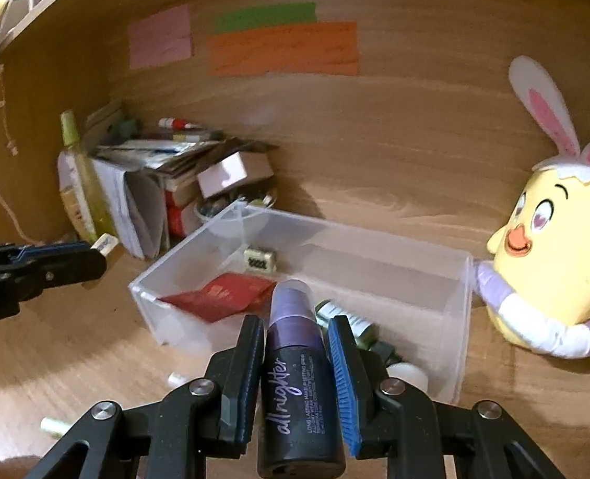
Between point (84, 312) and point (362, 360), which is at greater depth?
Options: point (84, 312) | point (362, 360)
point (84, 312)

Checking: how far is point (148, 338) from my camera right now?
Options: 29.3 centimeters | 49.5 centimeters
29.3 centimeters

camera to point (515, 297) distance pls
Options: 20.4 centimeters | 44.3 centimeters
20.4 centimeters

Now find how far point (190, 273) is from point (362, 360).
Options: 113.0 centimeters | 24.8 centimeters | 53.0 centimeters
24.8 centimeters

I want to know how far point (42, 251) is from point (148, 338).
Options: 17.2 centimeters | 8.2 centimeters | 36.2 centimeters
17.2 centimeters

